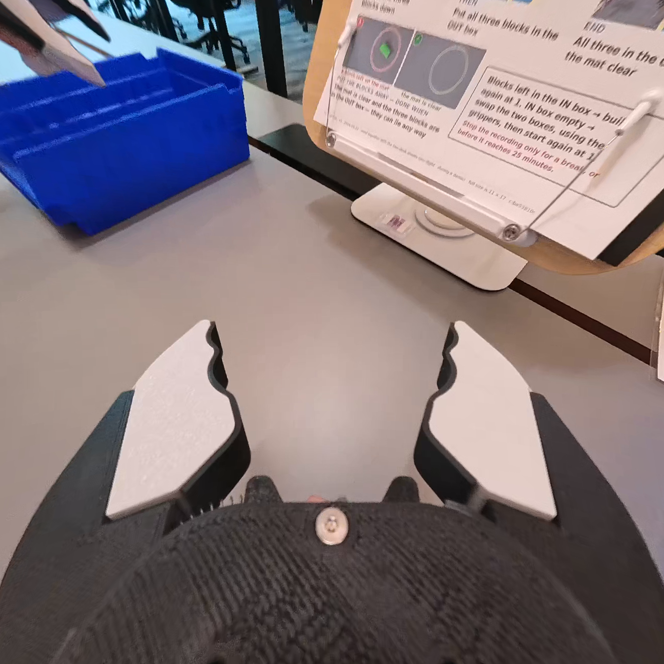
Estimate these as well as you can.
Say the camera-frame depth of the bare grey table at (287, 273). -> 32 cm
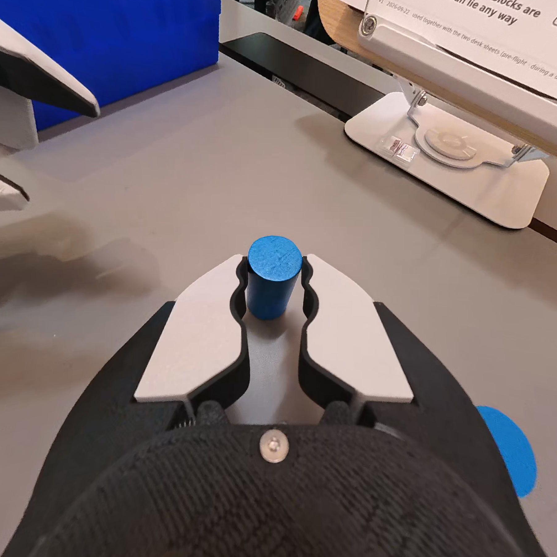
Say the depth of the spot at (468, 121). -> 35 cm
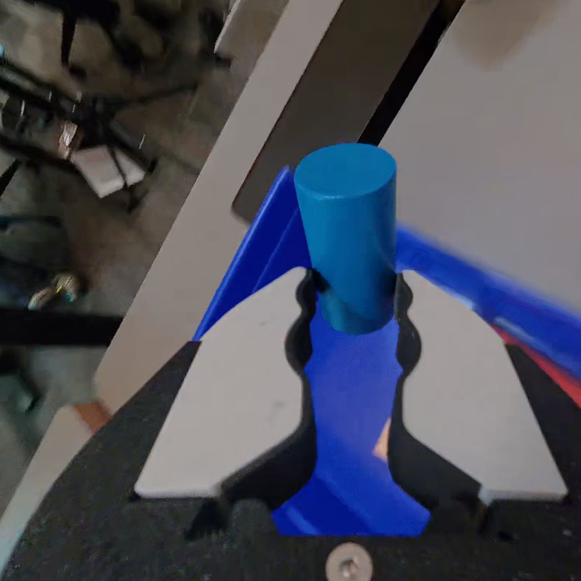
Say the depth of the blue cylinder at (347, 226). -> 11 cm
